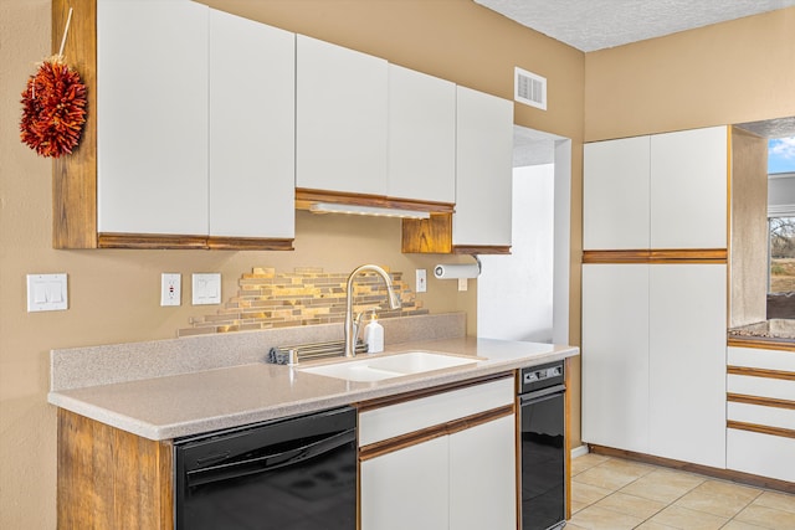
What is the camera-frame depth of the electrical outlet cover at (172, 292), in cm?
244.1
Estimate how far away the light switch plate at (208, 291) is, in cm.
254.5
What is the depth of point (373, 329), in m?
3.008
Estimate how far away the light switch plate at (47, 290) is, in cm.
214.1
